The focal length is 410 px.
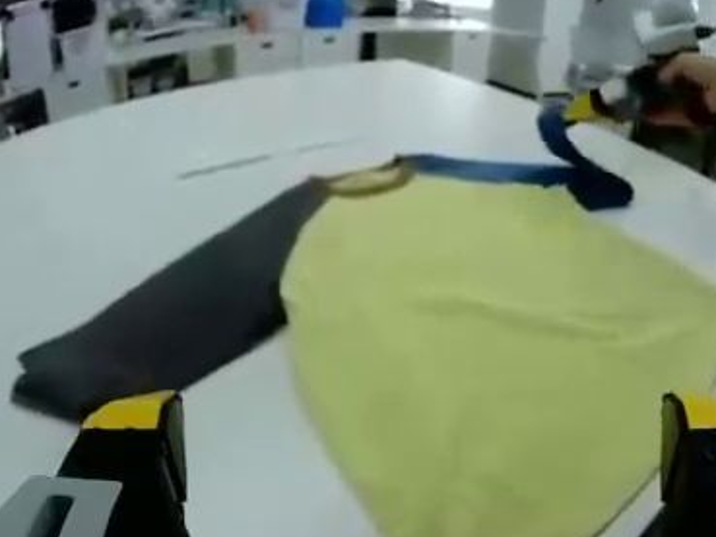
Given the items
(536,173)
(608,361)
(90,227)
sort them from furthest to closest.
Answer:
1. (536,173)
2. (90,227)
3. (608,361)

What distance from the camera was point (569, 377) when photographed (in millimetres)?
241

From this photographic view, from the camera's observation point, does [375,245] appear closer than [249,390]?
No

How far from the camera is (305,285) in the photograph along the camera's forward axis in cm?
32.7

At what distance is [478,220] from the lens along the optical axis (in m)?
0.403

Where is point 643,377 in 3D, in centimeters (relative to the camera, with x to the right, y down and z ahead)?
(19.3, 8.2, 23.0)

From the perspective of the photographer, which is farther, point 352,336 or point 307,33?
point 307,33

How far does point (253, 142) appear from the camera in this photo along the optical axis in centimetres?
59.5

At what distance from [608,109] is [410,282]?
28.3 cm

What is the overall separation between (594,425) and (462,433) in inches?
3.26

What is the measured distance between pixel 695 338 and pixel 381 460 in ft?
0.866

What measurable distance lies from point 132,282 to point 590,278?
1.355ft

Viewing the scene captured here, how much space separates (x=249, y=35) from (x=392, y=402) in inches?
95.09

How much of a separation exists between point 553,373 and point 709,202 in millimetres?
456

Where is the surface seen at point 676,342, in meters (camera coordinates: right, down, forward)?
(0.244, 0.066, 0.248)

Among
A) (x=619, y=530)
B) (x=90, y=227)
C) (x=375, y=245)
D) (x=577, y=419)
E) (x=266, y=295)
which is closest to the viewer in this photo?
(x=619, y=530)

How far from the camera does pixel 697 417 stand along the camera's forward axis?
7.3 centimetres

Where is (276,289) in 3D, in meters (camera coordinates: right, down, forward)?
(-0.066, 0.018, 0.329)

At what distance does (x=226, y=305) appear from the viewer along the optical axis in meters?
0.316

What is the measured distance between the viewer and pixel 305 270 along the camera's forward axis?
34.4cm

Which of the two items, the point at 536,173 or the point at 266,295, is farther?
the point at 536,173

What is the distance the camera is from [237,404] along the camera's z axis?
0.800ft

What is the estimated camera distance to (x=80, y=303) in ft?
1.038
